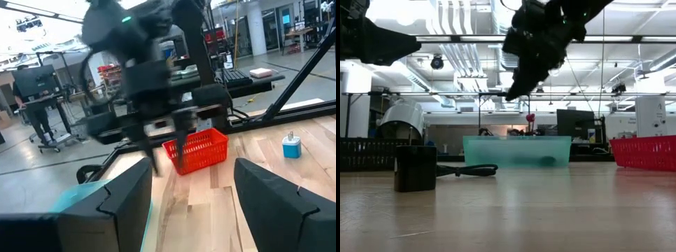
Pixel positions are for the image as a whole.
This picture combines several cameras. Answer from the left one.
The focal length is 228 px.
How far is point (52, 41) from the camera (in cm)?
420.6
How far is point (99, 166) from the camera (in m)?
0.681
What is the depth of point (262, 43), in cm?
442.5
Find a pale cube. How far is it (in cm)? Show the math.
Pixel: (291, 145)
Opposite edges: (291, 131), (291, 157)
Apparent size = 157 - 131 = 26 px
Physical size ~ 6.0 cm
Distance = focal length * physical size / apparent size = 228 * 6.0 / 26 = 52.6 cm
